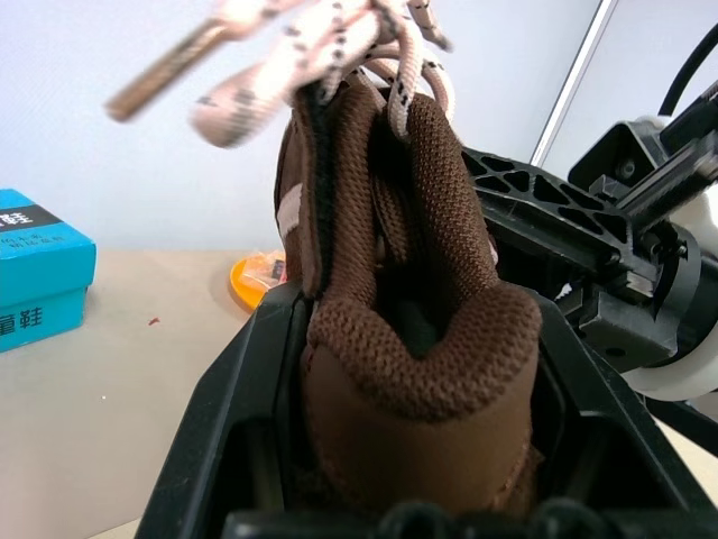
Between point x=606, y=399 and point x=376, y=115, how far is it? (in millimetres)

around 59 mm

How far back from the lens is point x=596, y=100? (in millimetres)

around 969 mm

What depth would a depth sensor at the camera report for point x=376, y=115? (in millimetres)

around 80 mm

